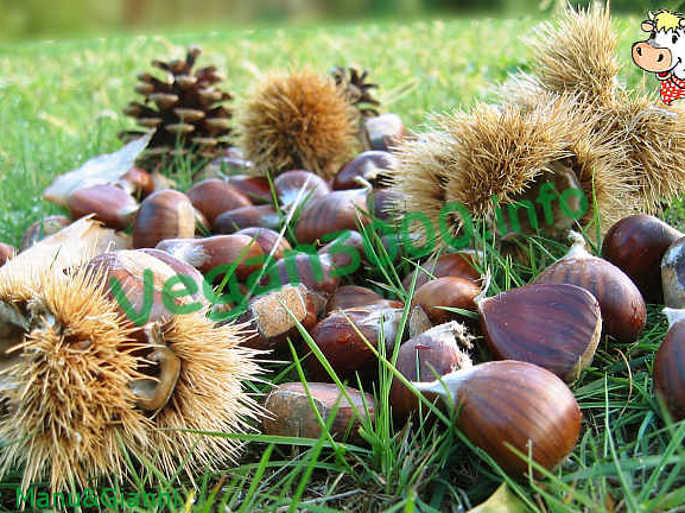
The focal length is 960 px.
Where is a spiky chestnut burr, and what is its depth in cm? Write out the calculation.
Pixel: (517, 169)
Edges: (398, 166), (630, 176)
Apparent span = √((630 − 398)² + (176 − 166)²) = 232 px
Real span ≈ 6.7 cm
Depth = focal length × real span ÷ apparent span = 960 × 6.7 ÷ 232 = 27.7 cm
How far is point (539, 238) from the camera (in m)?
0.28
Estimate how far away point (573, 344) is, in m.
0.23
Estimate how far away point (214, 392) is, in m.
0.22
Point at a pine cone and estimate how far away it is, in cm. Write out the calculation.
Pixel: (182, 109)
Edges: (172, 154), (195, 46)
Apparent span = √((195 − 172)² + (154 − 46)²) = 110 px
Real span ≈ 4.8 cm
Depth = focal length × real span ÷ apparent span = 960 × 4.8 ÷ 110 = 41.9 cm
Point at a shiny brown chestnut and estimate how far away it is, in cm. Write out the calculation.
Pixel: (513, 412)
Edges: (416, 382), (576, 441)
Apparent span = √((576 − 416)² + (441 − 382)²) = 171 px
Real span ≈ 3.8 cm
Depth = focal length × real span ÷ apparent span = 960 × 3.8 ÷ 171 = 21.3 cm
